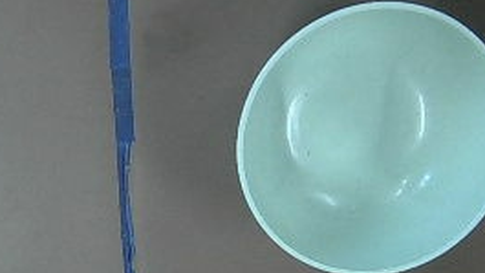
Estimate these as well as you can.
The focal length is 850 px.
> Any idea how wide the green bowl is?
137 mm
